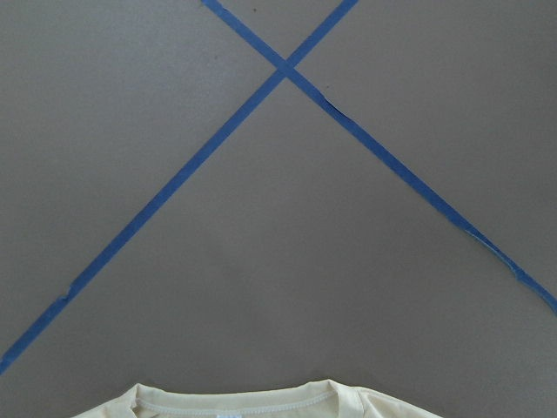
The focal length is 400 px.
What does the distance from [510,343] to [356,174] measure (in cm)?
17.9

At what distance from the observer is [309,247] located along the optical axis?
32.9 centimetres

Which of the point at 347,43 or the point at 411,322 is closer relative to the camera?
the point at 411,322

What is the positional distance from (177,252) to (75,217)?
3.64 inches

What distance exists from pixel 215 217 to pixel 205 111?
0.092m

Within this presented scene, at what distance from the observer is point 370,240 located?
328 mm

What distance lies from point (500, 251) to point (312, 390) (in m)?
0.187

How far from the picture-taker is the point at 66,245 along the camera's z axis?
33.5cm

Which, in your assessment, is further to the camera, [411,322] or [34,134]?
[34,134]

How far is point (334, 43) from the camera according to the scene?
13.73 inches

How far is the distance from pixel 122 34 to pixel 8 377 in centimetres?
30.4

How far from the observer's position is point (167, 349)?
323 mm

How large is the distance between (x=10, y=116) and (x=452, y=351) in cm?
42.0

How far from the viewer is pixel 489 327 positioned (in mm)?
317

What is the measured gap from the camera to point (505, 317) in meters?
0.318

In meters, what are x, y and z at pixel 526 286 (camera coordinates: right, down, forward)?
(0.197, 0.063, 0.320)

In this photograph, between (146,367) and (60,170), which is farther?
(60,170)

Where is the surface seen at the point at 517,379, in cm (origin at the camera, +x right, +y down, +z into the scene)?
(18.5, 13.4, 31.2)

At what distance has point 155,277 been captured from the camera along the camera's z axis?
33.1cm

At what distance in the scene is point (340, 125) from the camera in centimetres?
34.0

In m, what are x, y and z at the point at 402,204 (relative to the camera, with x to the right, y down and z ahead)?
(0.101, -0.003, 0.331)
